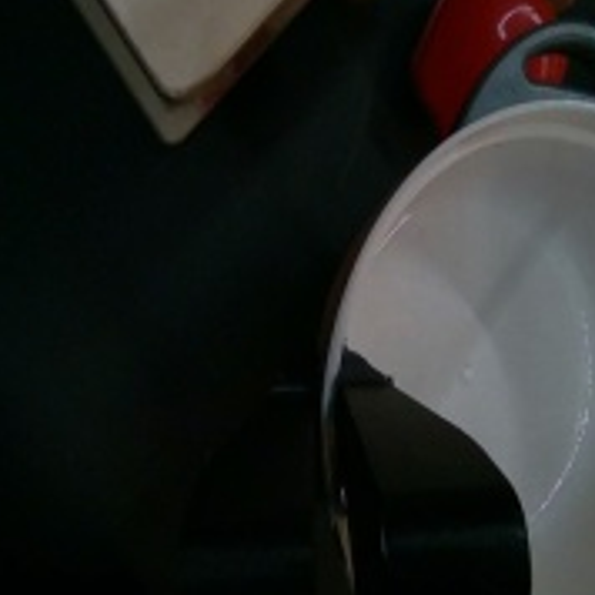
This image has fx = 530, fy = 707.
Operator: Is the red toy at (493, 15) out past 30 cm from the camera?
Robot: No
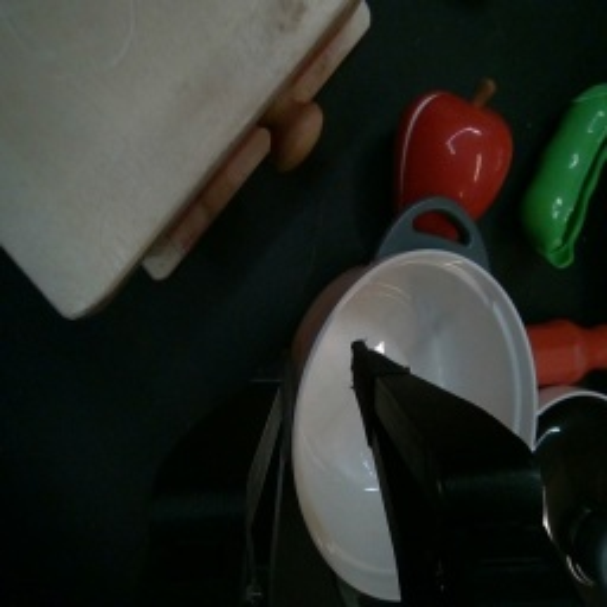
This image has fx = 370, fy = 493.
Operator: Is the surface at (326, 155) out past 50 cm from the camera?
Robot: No
